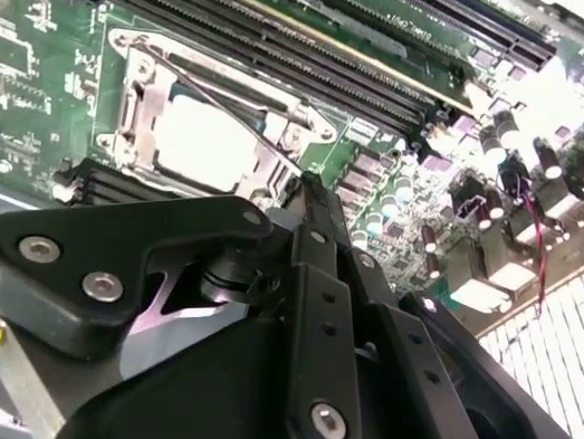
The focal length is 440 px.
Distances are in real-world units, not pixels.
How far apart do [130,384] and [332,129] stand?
153mm

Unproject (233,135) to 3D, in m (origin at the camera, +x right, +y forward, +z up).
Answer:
(-0.026, 0.198, 0.037)

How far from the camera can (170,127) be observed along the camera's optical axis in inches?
7.85

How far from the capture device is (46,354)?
0.07 metres

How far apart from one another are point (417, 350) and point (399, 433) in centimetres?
1.9

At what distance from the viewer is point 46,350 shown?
0.07 meters

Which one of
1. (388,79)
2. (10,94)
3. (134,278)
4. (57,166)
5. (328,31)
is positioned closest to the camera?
(134,278)

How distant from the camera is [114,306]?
7.1cm

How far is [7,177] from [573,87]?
0.28m

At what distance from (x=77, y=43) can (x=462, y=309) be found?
23.2 cm

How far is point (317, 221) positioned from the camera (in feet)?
0.44

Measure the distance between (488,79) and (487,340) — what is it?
0.13 m

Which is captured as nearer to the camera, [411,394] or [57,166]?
[411,394]

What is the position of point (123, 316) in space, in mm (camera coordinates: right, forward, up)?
(-27, 71, -16)

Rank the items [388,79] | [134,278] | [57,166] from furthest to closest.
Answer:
[57,166], [388,79], [134,278]

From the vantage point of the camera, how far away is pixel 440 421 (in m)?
0.07

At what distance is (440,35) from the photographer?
165mm

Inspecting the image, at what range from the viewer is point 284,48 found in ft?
0.56

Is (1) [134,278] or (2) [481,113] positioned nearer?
(1) [134,278]

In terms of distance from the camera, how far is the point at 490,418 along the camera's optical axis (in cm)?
9.8

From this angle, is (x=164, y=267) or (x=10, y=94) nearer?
(x=164, y=267)

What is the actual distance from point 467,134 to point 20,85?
8.01 inches

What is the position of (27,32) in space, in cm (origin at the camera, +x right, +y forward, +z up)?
(-11.2, 18.5, 7.9)
